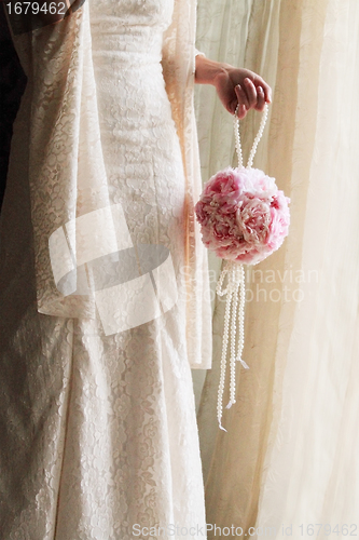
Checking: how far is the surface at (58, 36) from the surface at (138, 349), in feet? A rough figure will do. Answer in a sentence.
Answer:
The distance from the surface at (58, 36) to the surface at (138, 349) is 2 feet.
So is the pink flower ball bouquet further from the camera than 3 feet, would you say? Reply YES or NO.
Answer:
YES
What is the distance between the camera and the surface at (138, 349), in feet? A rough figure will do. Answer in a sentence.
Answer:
The photo places the surface at (138, 349) at a depth of 6 feet.
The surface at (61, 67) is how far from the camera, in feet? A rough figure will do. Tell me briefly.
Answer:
The depth of the surface at (61, 67) is 6 feet.
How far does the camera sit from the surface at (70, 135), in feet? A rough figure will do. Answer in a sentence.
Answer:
Looking through the camera, the surface at (70, 135) is about 6 feet away.
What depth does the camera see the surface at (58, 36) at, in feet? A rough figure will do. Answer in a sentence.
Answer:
The distance between the lens and the surface at (58, 36) is 6 feet.
